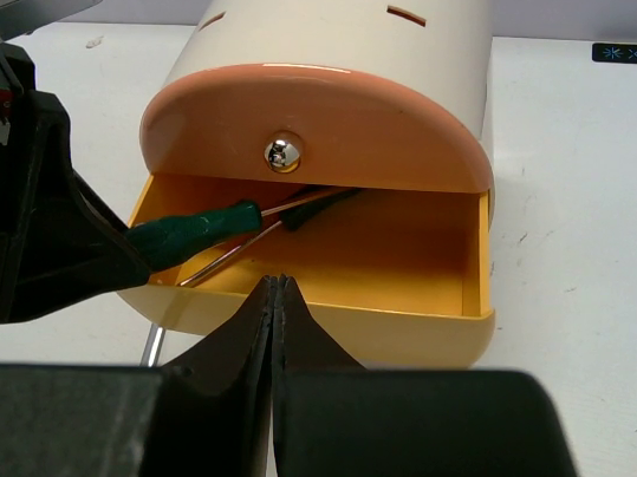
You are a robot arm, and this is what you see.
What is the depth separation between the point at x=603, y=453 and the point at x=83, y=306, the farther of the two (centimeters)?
13.5 cm more distance.
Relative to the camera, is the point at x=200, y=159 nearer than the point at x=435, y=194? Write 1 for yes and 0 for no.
1
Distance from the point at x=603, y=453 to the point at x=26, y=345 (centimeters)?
51.2 cm or so.
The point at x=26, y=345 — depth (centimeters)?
Looks like 45.2 cm.
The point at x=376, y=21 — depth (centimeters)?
Depth: 23.9 cm.
